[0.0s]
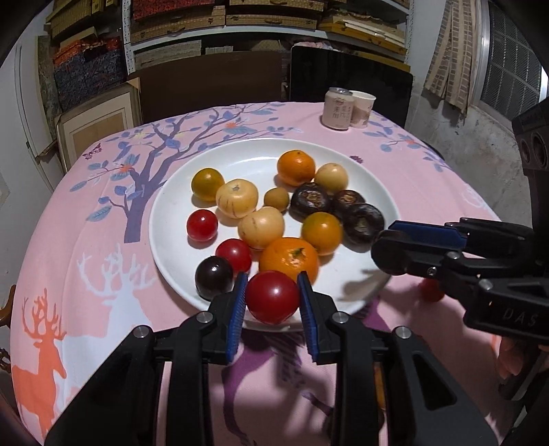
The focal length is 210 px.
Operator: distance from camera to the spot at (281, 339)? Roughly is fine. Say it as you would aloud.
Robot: Fifteen centimetres.
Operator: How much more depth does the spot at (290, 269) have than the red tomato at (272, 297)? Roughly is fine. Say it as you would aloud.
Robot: Four centimetres.
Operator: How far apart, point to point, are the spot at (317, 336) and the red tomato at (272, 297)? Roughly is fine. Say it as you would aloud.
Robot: Four centimetres.
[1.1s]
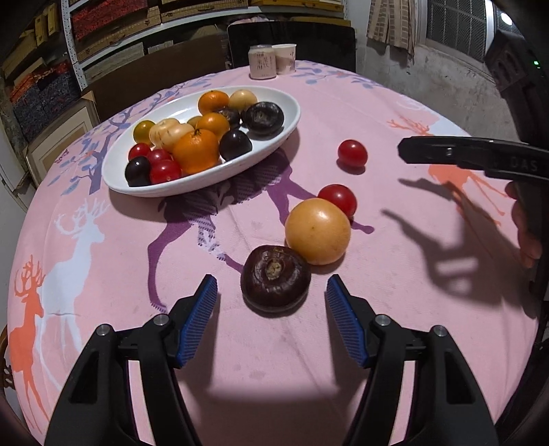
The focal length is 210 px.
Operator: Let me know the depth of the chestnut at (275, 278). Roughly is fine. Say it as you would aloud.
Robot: Twelve centimetres.
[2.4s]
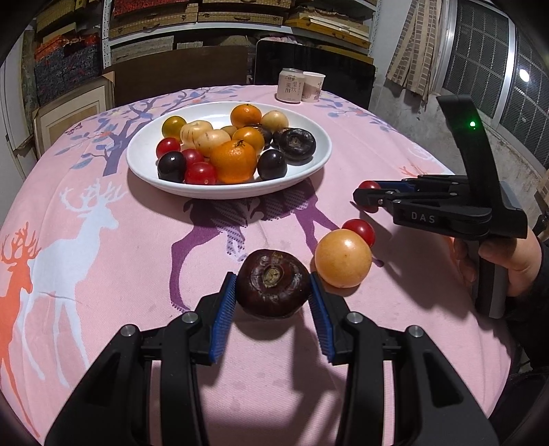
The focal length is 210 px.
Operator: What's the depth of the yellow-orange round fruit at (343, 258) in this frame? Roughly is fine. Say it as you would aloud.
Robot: Fourteen centimetres.
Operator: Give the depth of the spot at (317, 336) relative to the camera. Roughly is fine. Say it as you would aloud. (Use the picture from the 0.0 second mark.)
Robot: Seven centimetres.
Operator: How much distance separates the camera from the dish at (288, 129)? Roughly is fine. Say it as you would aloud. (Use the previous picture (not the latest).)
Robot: Eighteen centimetres.
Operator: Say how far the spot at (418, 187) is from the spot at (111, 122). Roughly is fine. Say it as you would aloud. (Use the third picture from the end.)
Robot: One hundred thirty-eight centimetres.
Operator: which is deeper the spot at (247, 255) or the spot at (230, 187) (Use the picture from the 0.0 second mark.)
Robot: The spot at (230, 187).
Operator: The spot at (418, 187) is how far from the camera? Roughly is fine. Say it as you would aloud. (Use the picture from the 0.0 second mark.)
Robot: Twenty-nine centimetres.
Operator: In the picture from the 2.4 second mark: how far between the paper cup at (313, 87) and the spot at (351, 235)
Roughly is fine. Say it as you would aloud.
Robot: Fifty centimetres.
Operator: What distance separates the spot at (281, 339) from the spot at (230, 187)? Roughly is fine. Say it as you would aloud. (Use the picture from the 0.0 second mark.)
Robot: Fifteen centimetres.
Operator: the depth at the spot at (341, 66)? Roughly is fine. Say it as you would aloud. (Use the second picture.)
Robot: One hundred twenty-four centimetres.
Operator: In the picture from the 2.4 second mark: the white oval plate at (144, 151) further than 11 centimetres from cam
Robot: Yep.
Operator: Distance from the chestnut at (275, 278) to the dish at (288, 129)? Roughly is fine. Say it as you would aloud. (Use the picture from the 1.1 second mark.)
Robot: Thirteen centimetres.
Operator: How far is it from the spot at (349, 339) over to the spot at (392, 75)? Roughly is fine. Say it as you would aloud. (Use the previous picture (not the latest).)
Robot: One hundred seventy-seven centimetres.
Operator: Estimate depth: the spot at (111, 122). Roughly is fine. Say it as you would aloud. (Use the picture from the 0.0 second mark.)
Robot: Eighty-three centimetres.
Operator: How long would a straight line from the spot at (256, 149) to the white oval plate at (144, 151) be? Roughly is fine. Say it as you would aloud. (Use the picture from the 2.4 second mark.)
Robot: Fourteen centimetres.
